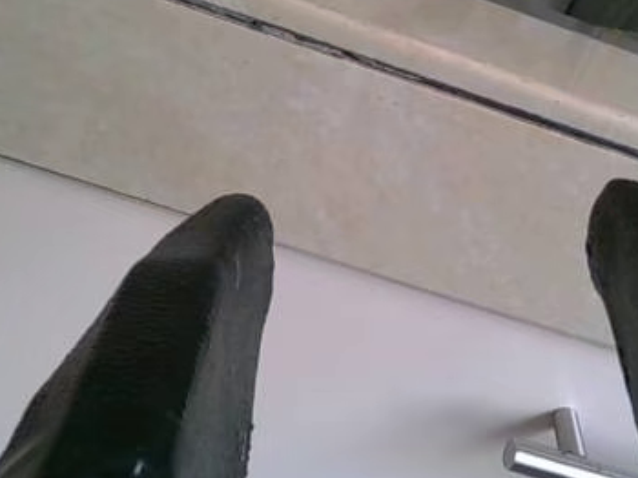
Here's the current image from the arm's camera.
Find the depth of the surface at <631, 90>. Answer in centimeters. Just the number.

22.9

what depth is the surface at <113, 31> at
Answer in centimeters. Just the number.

21.0

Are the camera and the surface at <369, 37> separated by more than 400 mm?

Nope.

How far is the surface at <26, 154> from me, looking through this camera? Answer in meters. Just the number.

0.242

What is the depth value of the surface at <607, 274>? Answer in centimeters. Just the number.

9.9

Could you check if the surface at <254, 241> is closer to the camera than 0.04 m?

Nope.

